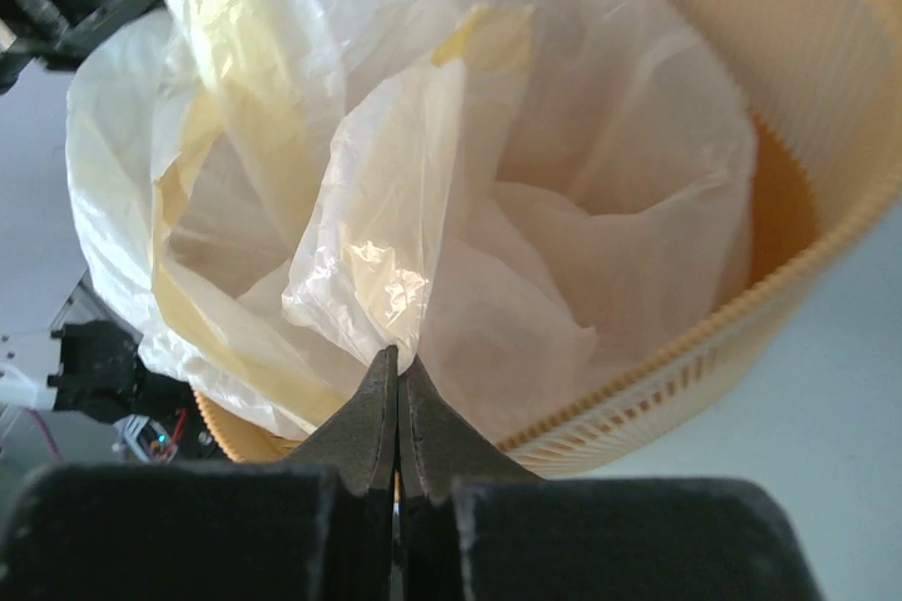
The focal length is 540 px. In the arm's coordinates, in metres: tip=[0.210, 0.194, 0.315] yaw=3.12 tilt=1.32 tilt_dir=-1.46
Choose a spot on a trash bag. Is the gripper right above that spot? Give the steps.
Trash bag: at (430, 175)
Where the gripper would land: (397, 362)
Offset right in the picture ≈ 0.021 m
Offset up in the picture ≈ 0.041 m
Picture right, in the arm's axes = (cos(yaw), sin(yaw)) = (cos(3.12), sin(3.12)) = (-1.000, 0.022)
Picture up, in the arm's axes = (-sin(yaw), cos(yaw)) = (-0.022, -1.000)
Move = offset right × picture right + offset up × picture up = 0.021 × (-1.000, 0.022) + 0.041 × (-0.022, -1.000) = (-0.022, -0.041) m
Goal = tip + move = (0.210, 0.194) + (-0.022, -0.041) = (0.188, 0.153) m
Length of the move = √((-0.022)² + (-0.041)²) = 0.047 m
Lined up (within 0.02 m)? 0.047 ≥ 0.02, so no
